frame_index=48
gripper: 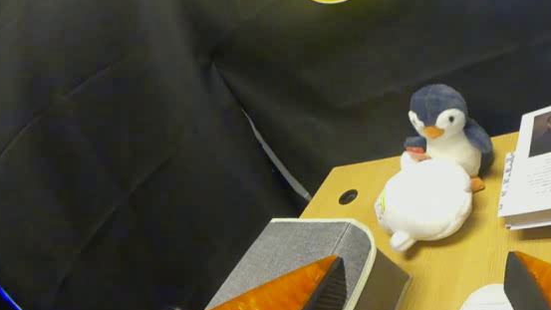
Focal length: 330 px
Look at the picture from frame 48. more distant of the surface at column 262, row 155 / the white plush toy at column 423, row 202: the surface at column 262, row 155
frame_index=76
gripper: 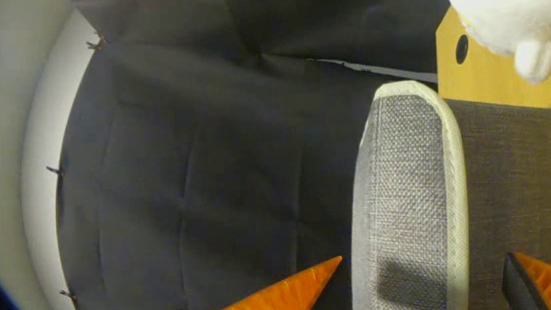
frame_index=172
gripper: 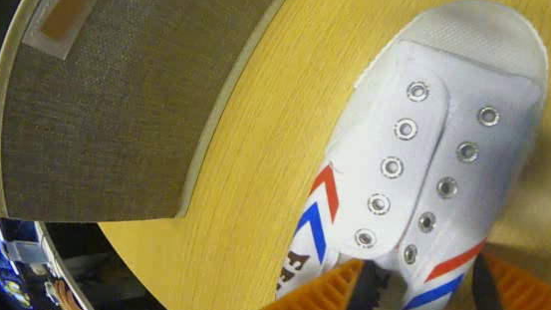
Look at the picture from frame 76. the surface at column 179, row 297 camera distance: 100.0 cm
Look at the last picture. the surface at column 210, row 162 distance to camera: 25.0 cm
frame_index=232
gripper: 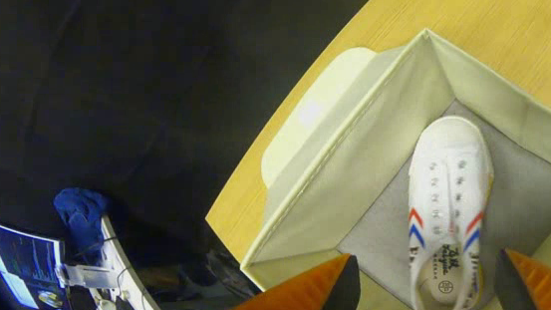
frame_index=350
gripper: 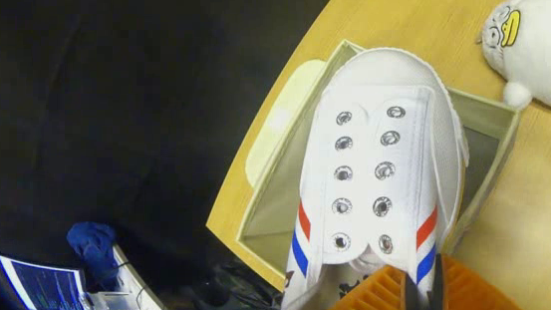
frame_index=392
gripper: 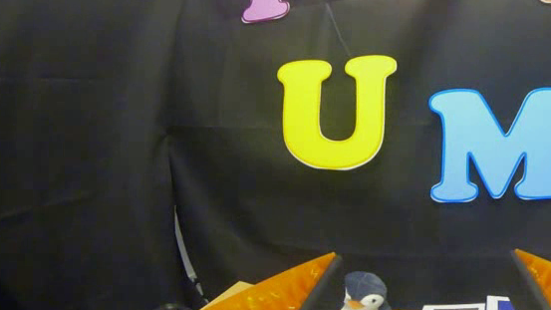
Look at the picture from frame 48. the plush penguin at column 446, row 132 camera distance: 50.1 cm
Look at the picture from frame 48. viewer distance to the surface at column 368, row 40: 72.2 cm
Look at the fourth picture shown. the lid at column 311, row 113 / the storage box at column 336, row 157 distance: 23.1 cm
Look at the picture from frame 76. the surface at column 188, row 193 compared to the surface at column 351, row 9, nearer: the surface at column 351, row 9
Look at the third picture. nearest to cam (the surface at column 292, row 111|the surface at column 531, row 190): the surface at column 531, row 190
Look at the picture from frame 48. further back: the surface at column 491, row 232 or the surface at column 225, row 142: the surface at column 225, row 142
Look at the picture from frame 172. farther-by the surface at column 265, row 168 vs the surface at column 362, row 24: 3.5 cm
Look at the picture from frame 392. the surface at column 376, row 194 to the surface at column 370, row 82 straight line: 32.3 cm
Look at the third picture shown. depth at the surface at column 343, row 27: 19.2 cm
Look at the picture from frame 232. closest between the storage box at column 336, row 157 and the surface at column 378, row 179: the storage box at column 336, row 157
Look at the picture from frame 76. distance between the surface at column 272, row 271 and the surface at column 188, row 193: 37.1 cm
